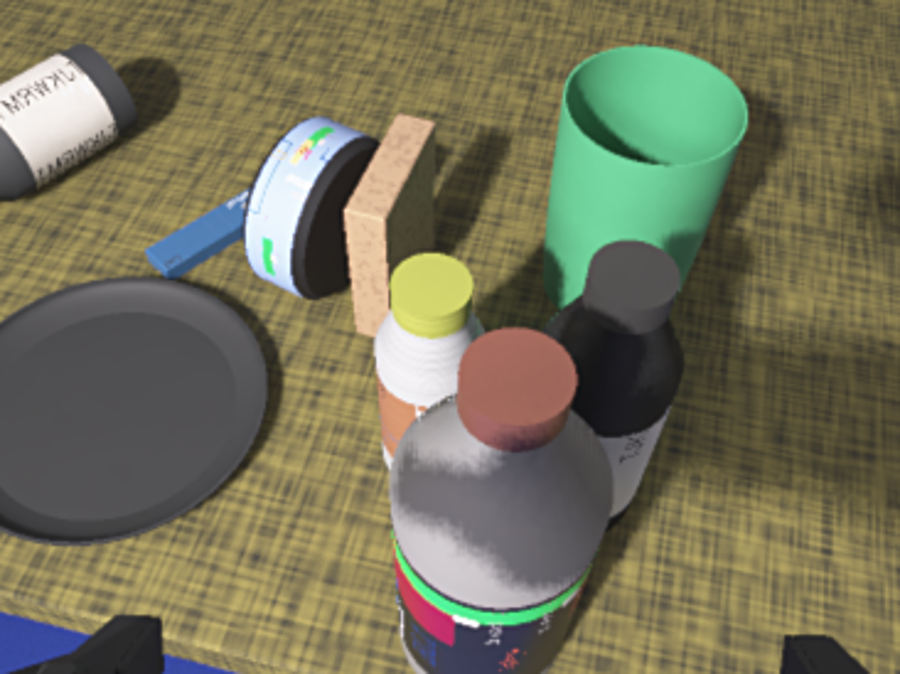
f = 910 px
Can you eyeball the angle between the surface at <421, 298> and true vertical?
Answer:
~89°
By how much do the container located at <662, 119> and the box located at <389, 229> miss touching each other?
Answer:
~57 millimetres
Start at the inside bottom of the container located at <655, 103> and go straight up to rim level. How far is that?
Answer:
~107 millimetres
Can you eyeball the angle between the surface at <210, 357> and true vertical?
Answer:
~89°
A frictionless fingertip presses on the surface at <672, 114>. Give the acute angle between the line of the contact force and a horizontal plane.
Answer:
~1°
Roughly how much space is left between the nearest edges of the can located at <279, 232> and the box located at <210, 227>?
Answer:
~25 millimetres
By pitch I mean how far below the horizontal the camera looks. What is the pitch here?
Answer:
~53°
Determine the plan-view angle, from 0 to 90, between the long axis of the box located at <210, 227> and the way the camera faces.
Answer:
~44°
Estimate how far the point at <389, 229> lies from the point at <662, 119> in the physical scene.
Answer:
~150 millimetres
